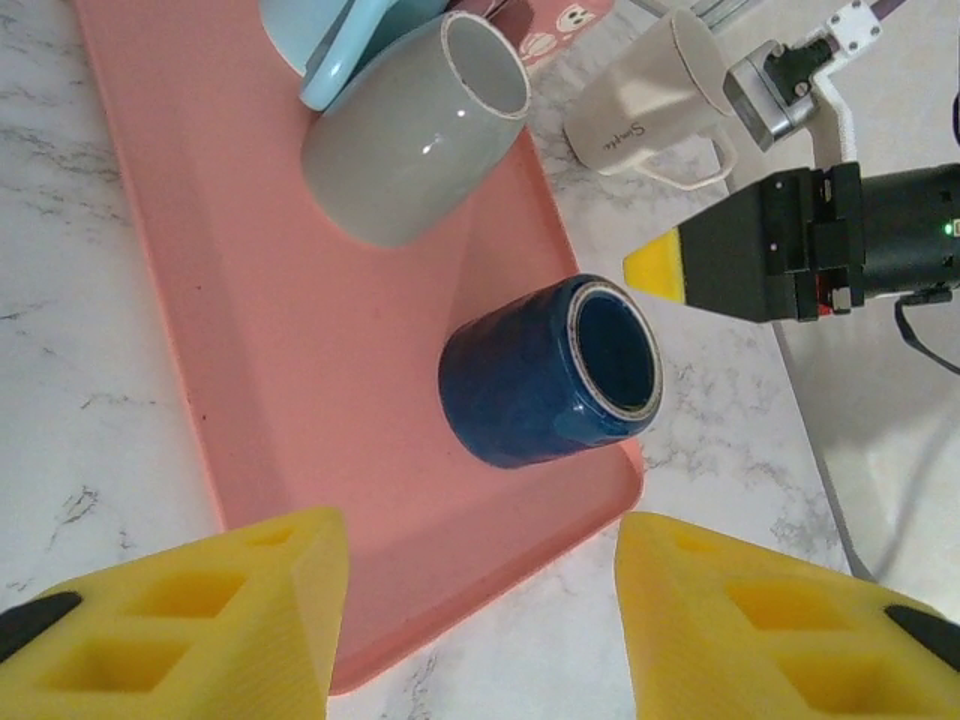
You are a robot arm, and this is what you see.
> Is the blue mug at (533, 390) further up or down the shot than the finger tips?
up
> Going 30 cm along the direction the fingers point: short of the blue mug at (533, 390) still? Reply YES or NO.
NO
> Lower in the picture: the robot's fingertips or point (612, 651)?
point (612, 651)
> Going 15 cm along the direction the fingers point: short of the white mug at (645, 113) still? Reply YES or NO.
YES
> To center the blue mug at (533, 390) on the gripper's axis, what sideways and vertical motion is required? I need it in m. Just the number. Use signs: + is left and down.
(-0.021, 0.073)
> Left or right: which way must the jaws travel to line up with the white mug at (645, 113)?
right
